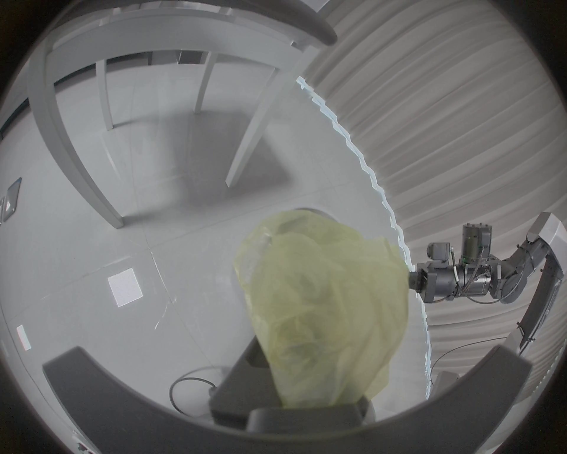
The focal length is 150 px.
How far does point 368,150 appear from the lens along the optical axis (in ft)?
3.78

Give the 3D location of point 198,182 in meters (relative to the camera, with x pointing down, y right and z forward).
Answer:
(-0.135, -0.254, 0.405)

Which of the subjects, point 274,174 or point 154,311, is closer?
point 154,311

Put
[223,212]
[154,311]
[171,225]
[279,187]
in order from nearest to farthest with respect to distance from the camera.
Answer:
[154,311], [171,225], [223,212], [279,187]

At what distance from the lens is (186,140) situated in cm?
41.8

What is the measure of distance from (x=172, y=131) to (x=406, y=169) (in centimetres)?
145.1

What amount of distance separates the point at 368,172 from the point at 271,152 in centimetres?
100.2

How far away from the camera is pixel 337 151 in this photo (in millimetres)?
981

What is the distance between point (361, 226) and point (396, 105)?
3.393ft

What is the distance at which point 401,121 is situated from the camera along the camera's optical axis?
0.85m

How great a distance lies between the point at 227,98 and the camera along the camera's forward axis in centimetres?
58.5

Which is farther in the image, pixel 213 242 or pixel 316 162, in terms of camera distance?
pixel 316 162

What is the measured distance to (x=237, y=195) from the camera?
463 mm

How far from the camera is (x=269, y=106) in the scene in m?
0.23

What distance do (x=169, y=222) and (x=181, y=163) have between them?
0.19m

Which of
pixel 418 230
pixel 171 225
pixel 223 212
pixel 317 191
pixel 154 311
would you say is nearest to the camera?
pixel 154 311

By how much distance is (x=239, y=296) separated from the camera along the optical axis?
37.9 cm

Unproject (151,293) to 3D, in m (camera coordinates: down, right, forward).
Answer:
(0.147, -0.302, 0.263)

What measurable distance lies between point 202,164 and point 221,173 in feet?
0.23

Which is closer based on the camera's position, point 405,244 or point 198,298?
point 198,298

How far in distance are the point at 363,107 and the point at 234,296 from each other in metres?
1.56

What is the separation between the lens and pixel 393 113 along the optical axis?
84.9 cm

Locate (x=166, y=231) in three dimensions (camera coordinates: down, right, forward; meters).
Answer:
(0.007, -0.294, 0.323)
